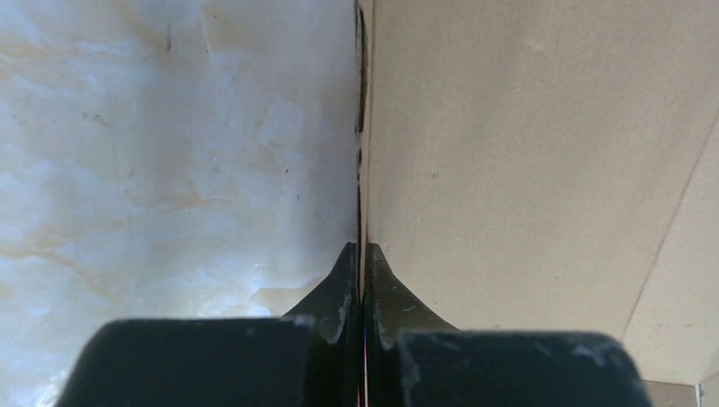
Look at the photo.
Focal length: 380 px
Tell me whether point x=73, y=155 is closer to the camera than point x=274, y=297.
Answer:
Yes
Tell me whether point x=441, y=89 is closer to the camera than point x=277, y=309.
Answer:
Yes
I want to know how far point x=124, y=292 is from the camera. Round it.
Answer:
0.14 meters
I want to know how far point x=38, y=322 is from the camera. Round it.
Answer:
0.13 meters
